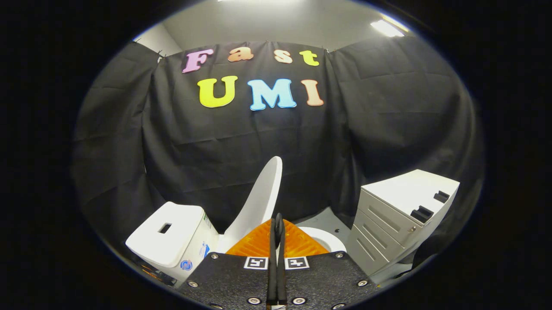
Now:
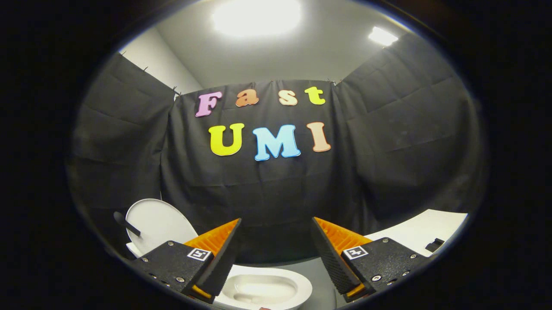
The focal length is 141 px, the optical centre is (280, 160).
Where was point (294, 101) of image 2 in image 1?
[289, 60]
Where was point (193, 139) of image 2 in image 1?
[180, 94]
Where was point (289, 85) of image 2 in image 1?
[284, 46]
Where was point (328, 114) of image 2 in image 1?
[322, 75]
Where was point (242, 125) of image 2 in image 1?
[235, 77]
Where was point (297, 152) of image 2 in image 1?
[293, 104]
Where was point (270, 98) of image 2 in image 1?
[265, 56]
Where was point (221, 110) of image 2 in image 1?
[212, 65]
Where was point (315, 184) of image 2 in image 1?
[308, 137]
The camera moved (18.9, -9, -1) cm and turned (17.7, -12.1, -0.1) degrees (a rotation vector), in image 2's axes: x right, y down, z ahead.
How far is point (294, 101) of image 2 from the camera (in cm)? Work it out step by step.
Match in image 1: (289, 60)
Lens distortion: too large to triangulate
Depth by eye ≈ 125.3 cm
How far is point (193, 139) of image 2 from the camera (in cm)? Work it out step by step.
Match in image 1: (180, 94)
Lens distortion: too large to triangulate
Depth by eye ≈ 105.5 cm
